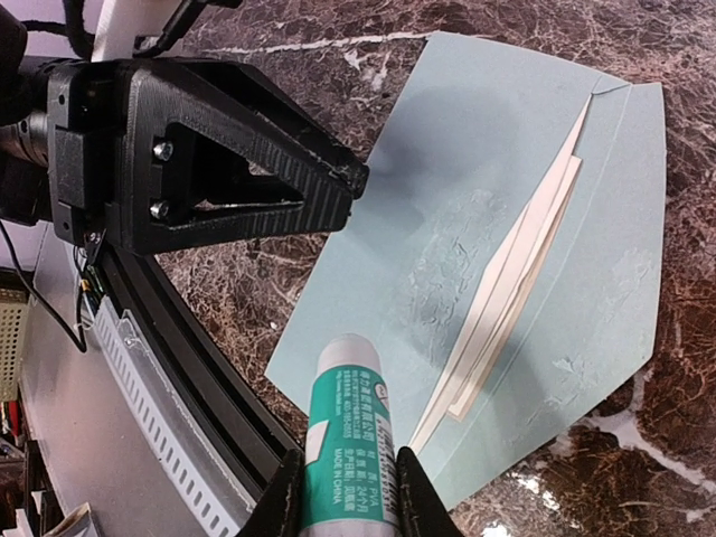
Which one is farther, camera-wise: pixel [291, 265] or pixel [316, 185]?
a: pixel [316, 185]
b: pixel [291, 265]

b

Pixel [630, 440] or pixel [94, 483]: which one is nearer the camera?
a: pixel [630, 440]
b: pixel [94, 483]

a

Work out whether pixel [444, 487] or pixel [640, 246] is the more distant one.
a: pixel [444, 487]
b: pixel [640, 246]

a

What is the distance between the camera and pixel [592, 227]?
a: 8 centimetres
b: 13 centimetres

b

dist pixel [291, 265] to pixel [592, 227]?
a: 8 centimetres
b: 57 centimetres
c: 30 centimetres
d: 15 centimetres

d

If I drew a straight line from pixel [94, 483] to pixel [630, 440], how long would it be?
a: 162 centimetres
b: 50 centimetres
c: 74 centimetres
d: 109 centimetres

b

